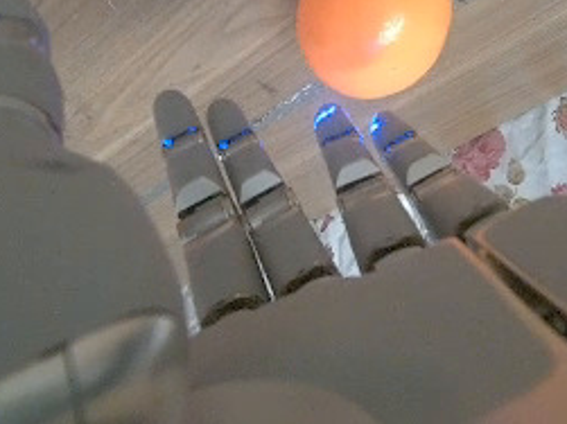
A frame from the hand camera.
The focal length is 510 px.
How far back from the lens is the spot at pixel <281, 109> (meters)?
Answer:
0.379 meters
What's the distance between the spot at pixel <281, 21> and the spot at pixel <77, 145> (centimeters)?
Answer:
16.4 centimeters
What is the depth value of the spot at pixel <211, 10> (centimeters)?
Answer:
26.4 centimeters
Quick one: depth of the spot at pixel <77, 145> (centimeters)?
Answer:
35.0 centimeters
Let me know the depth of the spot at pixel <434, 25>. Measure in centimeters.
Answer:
22.1 centimeters
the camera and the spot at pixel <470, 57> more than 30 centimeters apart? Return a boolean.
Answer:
true
